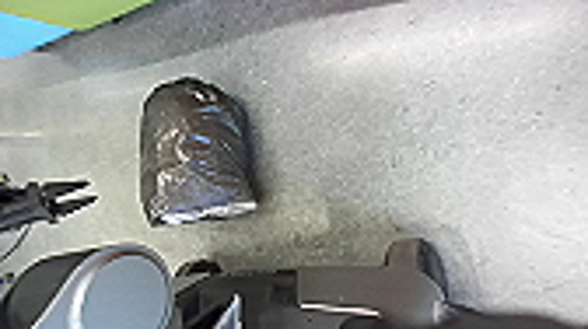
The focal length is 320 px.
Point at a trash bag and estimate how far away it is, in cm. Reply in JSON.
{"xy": [197, 183], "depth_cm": 64.5}
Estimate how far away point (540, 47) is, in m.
0.495
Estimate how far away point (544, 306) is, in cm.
51.4
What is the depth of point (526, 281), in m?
0.525
